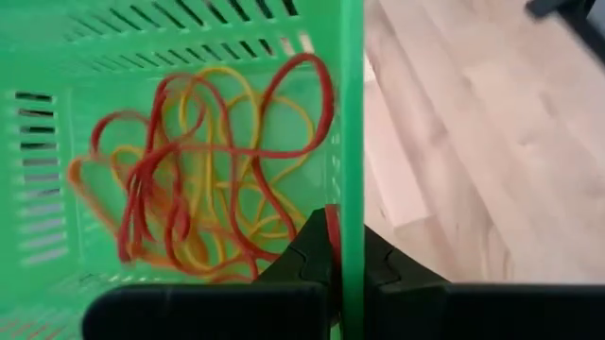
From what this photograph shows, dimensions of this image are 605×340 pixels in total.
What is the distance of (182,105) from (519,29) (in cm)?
36.5

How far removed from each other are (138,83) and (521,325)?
0.205 metres

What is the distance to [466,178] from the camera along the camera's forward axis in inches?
12.28

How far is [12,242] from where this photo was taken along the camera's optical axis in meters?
0.171

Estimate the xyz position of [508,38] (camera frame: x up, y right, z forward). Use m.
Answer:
(0.149, 0.225, 0.336)

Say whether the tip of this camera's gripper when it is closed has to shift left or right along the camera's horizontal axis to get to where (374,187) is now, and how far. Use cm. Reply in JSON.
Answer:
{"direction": "right", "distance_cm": 7.0}

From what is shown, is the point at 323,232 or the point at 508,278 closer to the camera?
the point at 323,232

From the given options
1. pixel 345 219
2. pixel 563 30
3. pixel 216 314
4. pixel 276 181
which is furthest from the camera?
pixel 563 30

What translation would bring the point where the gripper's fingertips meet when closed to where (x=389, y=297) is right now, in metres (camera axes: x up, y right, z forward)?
(-0.003, 0.005, -0.055)

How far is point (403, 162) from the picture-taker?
0.345 m

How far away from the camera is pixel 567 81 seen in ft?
0.978

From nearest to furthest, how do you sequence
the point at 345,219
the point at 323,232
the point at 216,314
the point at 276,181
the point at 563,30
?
the point at 216,314, the point at 345,219, the point at 323,232, the point at 276,181, the point at 563,30

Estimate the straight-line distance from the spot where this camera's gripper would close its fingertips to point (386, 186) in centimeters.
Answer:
25.0

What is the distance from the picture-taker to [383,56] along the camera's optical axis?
1.309 feet

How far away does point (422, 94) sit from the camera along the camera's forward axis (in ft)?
1.180

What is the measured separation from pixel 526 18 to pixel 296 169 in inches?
13.64

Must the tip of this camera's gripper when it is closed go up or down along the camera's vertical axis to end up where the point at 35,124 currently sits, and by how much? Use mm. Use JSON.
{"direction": "up", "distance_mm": 48}

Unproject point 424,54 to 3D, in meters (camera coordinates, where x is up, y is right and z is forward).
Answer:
(0.146, 0.148, 0.374)

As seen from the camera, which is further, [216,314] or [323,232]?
[323,232]

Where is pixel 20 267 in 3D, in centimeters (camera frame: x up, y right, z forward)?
(-5.4, -16.2, 17.3)

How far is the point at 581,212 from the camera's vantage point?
0.263m

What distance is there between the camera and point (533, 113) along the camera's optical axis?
303 millimetres

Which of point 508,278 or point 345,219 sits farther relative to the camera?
point 508,278

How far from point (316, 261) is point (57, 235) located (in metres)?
0.194

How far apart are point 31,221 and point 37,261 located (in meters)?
0.024

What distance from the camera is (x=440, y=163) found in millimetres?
328

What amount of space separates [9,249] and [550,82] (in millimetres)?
454
